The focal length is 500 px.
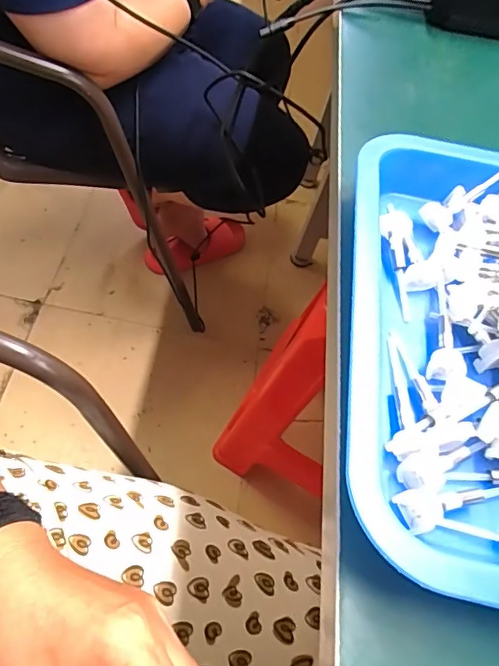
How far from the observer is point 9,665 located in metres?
0.201

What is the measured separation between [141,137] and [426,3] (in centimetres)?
43.0

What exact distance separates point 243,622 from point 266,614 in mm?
20

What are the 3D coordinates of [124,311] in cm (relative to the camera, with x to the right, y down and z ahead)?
(-29.9, -5.4, 113.5)

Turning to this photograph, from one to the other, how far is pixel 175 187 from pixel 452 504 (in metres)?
0.709

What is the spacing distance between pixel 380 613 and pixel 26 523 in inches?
6.76

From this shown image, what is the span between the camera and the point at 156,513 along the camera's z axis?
42.2cm

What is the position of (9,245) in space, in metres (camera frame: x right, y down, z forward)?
(-0.620, -0.226, 1.190)

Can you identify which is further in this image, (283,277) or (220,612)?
(283,277)

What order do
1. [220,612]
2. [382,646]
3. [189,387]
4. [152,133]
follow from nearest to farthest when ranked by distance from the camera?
1. [382,646]
2. [220,612]
3. [152,133]
4. [189,387]

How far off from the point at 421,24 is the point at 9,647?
0.581 meters

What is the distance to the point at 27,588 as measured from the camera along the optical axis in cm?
21.5

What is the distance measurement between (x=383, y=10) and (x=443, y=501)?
0.467 metres

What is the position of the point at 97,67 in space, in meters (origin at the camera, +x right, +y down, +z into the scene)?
(-0.195, -0.338, 0.595)

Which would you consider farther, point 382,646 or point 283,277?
point 283,277

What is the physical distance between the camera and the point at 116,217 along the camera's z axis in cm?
126.8

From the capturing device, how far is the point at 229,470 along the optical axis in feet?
3.171

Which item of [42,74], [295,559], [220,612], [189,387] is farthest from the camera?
[189,387]

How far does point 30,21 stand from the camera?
0.534 m

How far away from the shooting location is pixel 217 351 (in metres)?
1.121

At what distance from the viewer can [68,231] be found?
1.274m

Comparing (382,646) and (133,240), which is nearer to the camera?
(382,646)

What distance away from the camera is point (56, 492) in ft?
1.316
